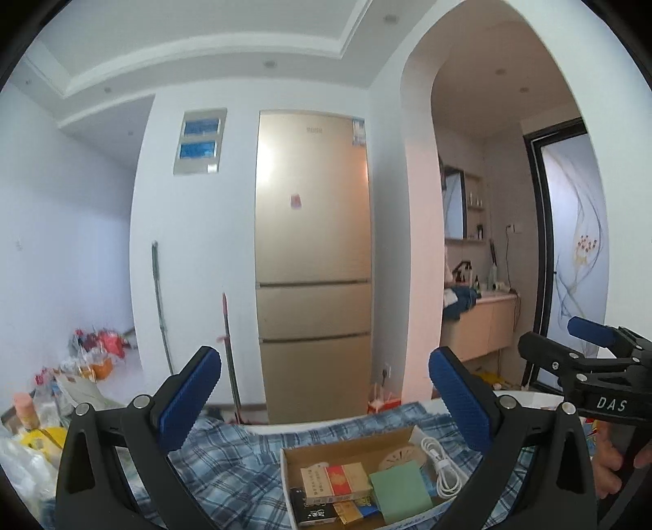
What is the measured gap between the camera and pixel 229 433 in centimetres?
37.8

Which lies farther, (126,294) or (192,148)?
(126,294)

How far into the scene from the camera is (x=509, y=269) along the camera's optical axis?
1749mm

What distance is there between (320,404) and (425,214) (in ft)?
3.75

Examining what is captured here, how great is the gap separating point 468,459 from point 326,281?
2.929 ft

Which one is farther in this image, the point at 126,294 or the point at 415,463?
the point at 126,294

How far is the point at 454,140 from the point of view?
1810 millimetres

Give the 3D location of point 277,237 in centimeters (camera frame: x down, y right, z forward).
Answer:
(-15.9, -20.3, 103.8)

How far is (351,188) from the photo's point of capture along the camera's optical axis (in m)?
1.10

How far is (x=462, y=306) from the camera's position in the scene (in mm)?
1320

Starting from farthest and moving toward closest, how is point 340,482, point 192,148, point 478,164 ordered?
point 478,164 → point 192,148 → point 340,482

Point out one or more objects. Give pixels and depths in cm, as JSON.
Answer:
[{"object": "gold fridge", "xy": [314, 265], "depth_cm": 108.1}, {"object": "blue plaid shirt", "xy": [228, 469], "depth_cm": 28.0}, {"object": "bathroom vanity", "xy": [481, 322], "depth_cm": 140.6}]

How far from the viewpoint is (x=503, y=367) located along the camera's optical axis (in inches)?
68.67

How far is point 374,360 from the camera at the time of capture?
5.562ft

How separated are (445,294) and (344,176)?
89.3cm

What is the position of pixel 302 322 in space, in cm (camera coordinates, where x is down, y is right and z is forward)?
(20.6, -10.1, 108.4)

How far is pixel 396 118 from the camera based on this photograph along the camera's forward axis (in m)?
1.28

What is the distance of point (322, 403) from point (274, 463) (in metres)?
0.87
